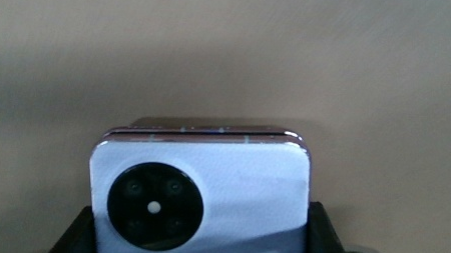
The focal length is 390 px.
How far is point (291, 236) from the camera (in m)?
0.131
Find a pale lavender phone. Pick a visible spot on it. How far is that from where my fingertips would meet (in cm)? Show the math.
Where the fingertips would meet: at (203, 215), depth ≈ 16.4 cm
Pale lavender phone: at (201, 204), depth ≈ 12.8 cm
Forward = object depth - fingertip depth = 12.8 - 16.4 = -3.6 cm
Right of the fingertips ≈ 0.2 cm
Down from the fingertips ≈ -1.7 cm
Straight-line distance = √(forward² + right² + down²) = √((-3.6)² + 0.2² + (-1.7)²) = 4.0 cm
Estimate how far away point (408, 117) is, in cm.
14.5
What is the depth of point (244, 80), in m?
0.145
